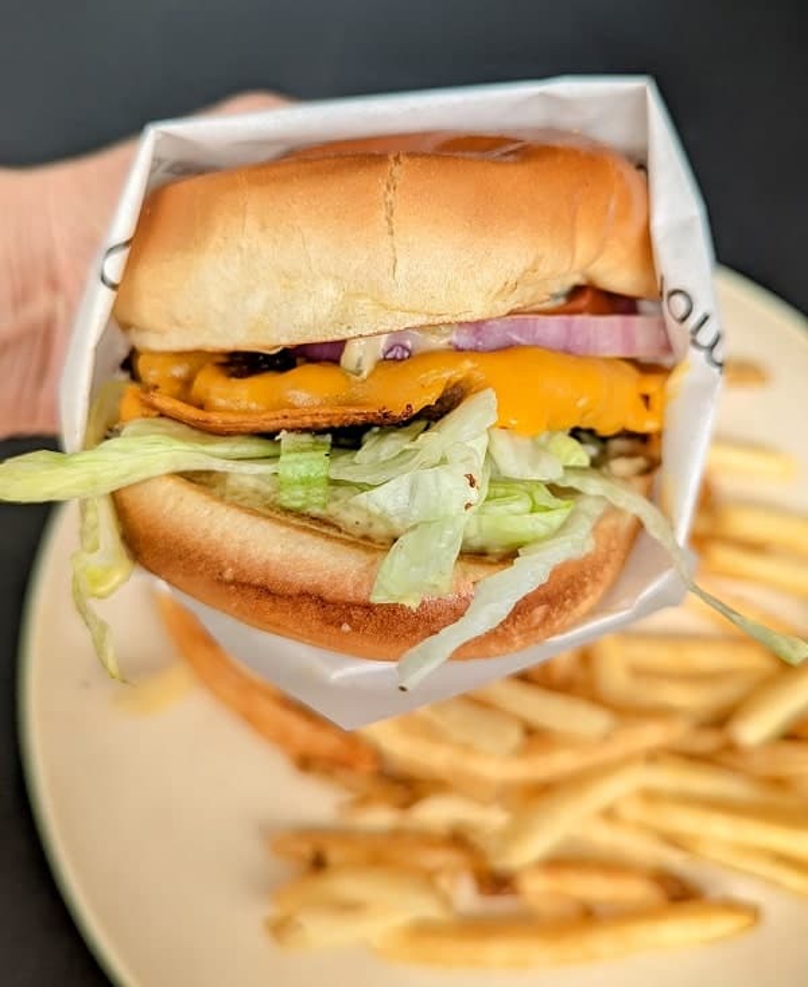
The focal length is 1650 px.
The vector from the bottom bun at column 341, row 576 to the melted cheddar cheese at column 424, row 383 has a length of 4.0 centimeters.
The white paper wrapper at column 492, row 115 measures 13.0 centimeters across.
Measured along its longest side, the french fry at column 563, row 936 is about 8.2 centimeters.
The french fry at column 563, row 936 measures 0.9 centimeters across.
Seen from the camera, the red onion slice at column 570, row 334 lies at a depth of 33.0 centimeters.
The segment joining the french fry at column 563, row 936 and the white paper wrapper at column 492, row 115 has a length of 17.5 centimeters.
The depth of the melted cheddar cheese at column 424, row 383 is 31.1 centimeters.
